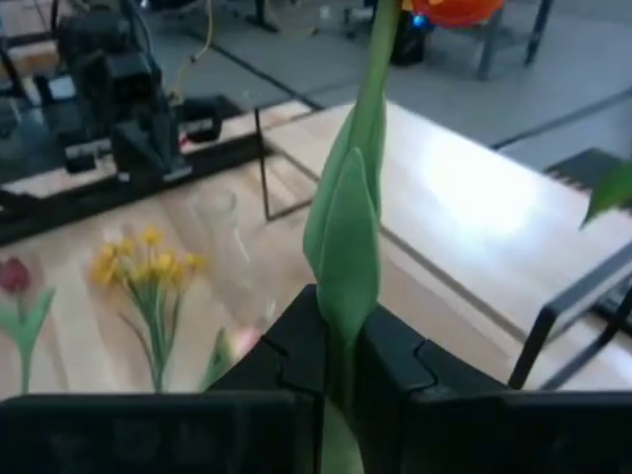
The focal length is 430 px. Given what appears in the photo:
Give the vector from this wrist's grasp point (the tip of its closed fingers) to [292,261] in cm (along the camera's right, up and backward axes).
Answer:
(-3.8, -1.5, -47.2)

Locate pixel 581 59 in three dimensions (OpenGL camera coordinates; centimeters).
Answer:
(218.4, 145.9, -355.3)

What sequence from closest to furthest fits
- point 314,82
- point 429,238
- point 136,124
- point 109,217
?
point 429,238 → point 136,124 → point 109,217 → point 314,82

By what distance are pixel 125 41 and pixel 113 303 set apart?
0.312m

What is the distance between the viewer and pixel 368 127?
0.303 ft

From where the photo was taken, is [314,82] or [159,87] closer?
[159,87]

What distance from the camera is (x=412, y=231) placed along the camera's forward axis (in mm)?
408

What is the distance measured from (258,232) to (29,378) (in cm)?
32.9

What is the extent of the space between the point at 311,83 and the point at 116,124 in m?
3.292

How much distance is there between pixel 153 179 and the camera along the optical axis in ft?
2.304

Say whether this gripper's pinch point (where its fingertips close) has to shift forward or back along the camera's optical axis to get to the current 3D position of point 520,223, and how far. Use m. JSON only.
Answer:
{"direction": "forward", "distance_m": 0.307}

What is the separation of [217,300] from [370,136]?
18.37 inches

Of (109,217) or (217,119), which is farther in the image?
(109,217)

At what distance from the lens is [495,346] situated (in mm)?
481

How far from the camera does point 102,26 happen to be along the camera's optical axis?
0.459m

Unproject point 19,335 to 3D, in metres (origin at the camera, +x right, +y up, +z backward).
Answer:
(-0.346, -0.114, -0.482)

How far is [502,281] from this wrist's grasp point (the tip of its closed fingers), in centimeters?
28.9

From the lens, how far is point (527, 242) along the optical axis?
0.396m

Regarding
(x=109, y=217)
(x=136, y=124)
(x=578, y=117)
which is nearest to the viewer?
(x=136, y=124)

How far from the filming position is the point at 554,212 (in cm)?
42.8

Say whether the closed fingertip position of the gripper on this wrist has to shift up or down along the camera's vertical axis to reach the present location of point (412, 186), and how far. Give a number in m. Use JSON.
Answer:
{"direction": "up", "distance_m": 0.072}

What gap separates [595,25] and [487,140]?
275.3 cm

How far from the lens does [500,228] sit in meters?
0.410

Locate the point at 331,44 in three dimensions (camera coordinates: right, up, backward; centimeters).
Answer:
(14.9, 191.8, -423.2)

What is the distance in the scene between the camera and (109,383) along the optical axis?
0.441 meters

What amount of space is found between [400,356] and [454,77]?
366.0 centimetres

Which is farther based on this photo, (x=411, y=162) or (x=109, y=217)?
(x=109, y=217)
